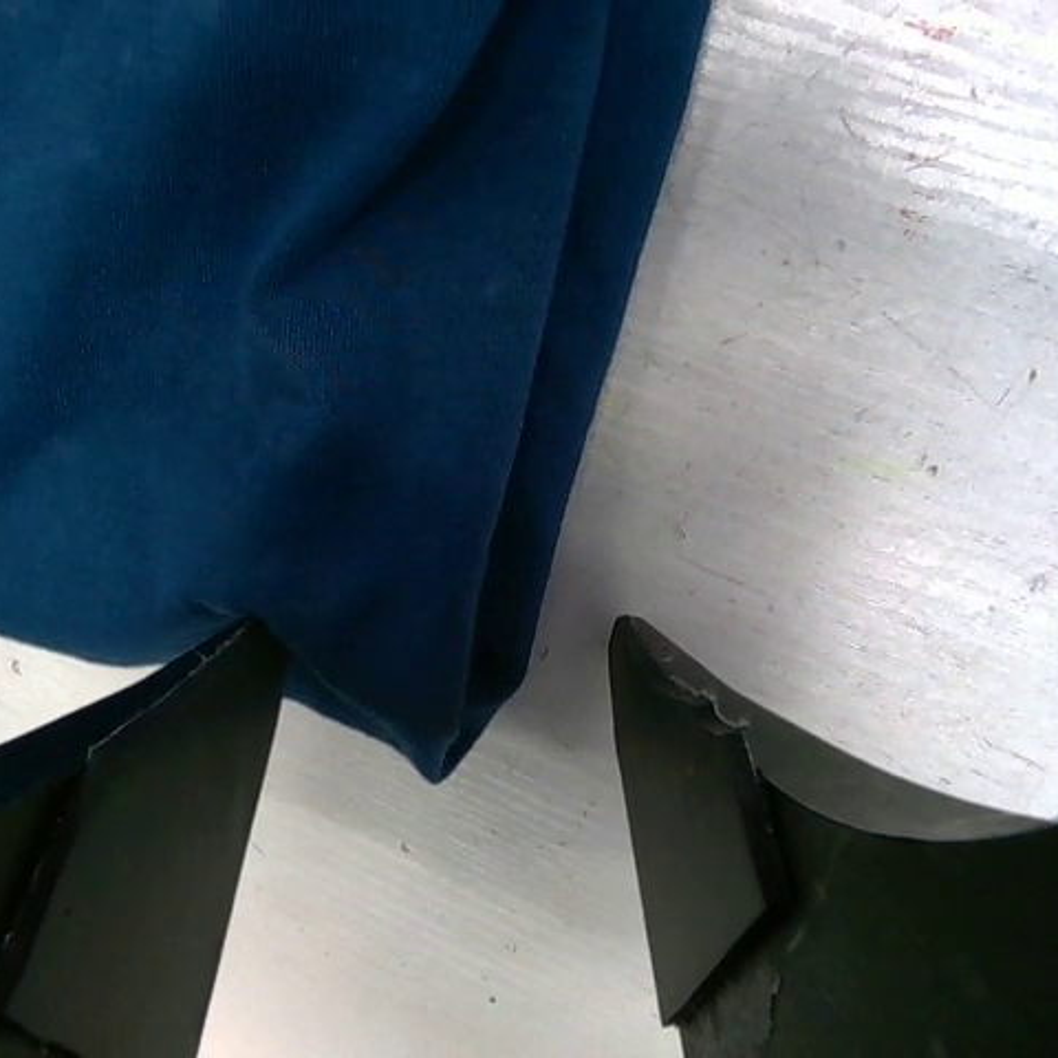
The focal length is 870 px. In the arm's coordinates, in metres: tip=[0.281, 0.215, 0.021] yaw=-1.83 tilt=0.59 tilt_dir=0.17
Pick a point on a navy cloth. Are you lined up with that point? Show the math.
Navy cloth: pixel (199, 314)
Going straight down, the gripper lands at: (444, 638)
Gap right in the picture ≈ -0.038 m
Gap up in the picture ≈ 0.054 m
Picture right, in the arm's axes = (cos(yaw), sin(yaw)) = (cos(-1.83), sin(-1.83)) = (-0.256, -0.967)
Picture up, in the arm's axes = (-sin(yaw), cos(yaw)) = (0.967, -0.256)
Move = gap right × picture right + gap up × picture up = -0.038 × (-0.256, -0.967) + 0.054 × (0.967, -0.256) = (0.062, 0.023) m
Goal = tip + move = (0.281, 0.215) + (0.062, 0.023) = (0.343, 0.238) m
Distance to move = √(0.062² + 0.023²) = 0.066 m
Lined up (within 0.02 m)? 0.066 ≥ 0.02, so no
